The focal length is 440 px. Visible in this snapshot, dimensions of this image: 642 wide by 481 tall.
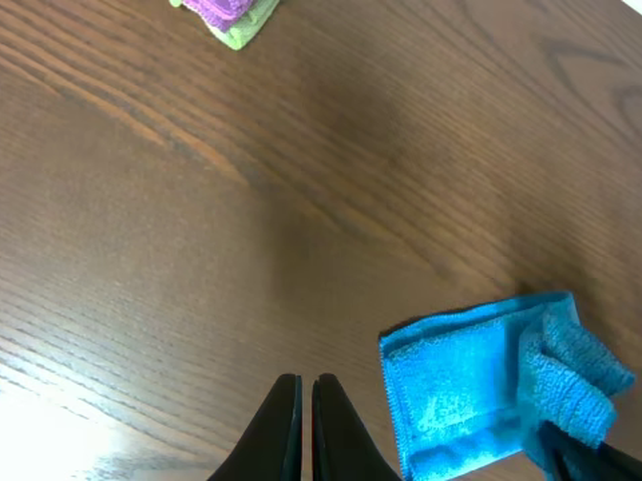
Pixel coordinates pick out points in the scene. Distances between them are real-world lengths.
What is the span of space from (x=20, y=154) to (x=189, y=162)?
4.10 inches

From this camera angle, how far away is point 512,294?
375 mm

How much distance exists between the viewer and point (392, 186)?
0.349 metres

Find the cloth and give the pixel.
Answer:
(470, 388)

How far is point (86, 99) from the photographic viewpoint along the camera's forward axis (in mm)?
283

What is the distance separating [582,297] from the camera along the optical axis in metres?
0.399

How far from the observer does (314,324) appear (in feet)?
1.039

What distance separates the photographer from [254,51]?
12.74 inches

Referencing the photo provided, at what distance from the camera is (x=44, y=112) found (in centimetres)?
27.4

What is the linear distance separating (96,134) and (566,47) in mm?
428

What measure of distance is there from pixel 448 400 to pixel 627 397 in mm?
193

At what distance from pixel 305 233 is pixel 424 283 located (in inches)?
4.15

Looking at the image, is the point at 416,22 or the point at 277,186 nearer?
the point at 277,186

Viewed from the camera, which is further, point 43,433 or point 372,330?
point 372,330

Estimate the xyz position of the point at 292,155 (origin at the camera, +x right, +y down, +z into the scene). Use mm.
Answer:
(-22, -63, 325)

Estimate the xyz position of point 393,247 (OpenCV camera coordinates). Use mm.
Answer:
(57, 6, 343)

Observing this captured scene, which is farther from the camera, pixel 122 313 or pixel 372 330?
pixel 372 330

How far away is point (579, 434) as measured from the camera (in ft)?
0.823
